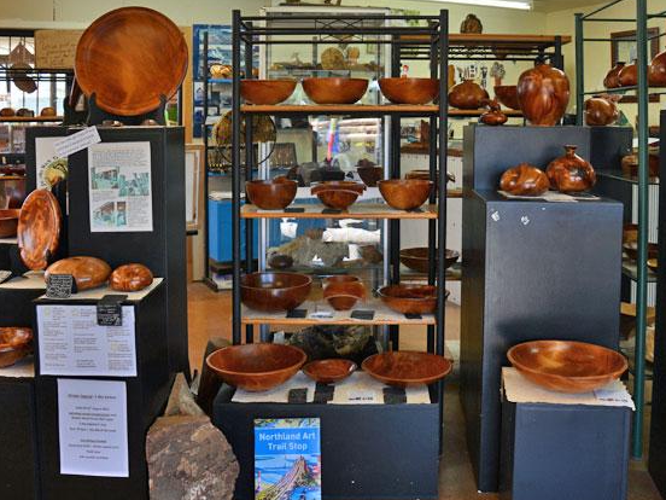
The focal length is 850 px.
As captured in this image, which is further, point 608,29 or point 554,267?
point 608,29

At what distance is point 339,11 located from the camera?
442 centimetres

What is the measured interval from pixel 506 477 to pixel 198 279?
15.9ft

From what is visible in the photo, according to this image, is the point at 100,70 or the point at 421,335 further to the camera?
the point at 421,335

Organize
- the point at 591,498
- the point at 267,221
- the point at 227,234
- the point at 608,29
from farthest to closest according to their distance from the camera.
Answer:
the point at 608,29, the point at 227,234, the point at 267,221, the point at 591,498

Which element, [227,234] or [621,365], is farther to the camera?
[227,234]

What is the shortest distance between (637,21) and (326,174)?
7.16 feet

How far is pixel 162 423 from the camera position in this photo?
106 inches

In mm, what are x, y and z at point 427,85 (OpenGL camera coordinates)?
(358, 622, -3225)

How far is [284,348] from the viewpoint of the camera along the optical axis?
325 centimetres

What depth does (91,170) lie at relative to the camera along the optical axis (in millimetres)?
2907

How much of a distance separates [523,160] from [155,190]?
142 centimetres

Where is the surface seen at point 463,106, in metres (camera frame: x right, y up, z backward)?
(0.63, 0.68, -4.08)

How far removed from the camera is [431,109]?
3226 millimetres

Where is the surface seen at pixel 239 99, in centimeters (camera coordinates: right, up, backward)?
(-35, 56, -322)

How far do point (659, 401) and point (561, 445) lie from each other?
654 mm

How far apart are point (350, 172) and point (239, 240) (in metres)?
1.74

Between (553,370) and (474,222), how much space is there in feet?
2.42

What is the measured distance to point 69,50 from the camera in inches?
279

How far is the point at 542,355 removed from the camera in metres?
2.83

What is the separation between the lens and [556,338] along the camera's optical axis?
2.93m

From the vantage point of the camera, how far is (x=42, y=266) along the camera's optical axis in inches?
116

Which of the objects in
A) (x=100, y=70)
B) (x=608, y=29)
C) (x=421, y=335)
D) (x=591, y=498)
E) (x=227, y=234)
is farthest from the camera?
(x=608, y=29)
